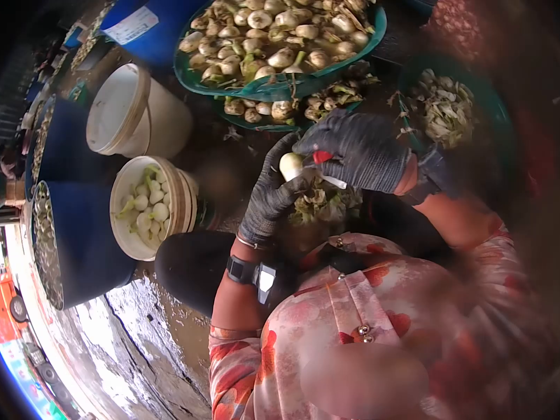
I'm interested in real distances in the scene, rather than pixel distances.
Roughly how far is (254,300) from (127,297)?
1078mm

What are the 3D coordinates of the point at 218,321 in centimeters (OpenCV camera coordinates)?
(-10.2, 17.7, 30.3)

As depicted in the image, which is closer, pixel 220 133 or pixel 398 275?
pixel 398 275

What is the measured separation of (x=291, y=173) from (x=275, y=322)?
0.637 feet

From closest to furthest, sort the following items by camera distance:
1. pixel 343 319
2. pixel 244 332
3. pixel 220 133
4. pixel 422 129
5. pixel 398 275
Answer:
1. pixel 343 319
2. pixel 398 275
3. pixel 244 332
4. pixel 422 129
5. pixel 220 133

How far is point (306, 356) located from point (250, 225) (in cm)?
18.4

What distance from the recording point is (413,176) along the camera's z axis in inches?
8.89

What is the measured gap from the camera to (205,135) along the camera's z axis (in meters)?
0.794

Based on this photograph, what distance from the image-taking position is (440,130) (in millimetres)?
513

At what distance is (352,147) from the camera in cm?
21.9

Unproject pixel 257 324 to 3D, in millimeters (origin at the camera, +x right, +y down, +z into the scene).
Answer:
(-37, 176, 299)

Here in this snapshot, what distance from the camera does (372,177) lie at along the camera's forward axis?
9.16 inches

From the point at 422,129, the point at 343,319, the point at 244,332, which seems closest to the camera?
the point at 343,319

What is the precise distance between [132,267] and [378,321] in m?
1.117

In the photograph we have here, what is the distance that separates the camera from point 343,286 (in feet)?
0.778

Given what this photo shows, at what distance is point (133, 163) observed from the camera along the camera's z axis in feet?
1.656

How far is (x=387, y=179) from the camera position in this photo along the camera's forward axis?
0.756 feet

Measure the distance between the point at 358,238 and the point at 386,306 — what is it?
189 mm

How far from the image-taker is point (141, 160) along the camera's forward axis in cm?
50.4

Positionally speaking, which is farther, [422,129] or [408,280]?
[422,129]

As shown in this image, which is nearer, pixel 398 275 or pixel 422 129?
pixel 398 275

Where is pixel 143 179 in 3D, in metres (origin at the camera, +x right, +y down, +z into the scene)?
(-0.444, -0.098, 0.589)

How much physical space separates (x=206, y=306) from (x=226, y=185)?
25.13 inches
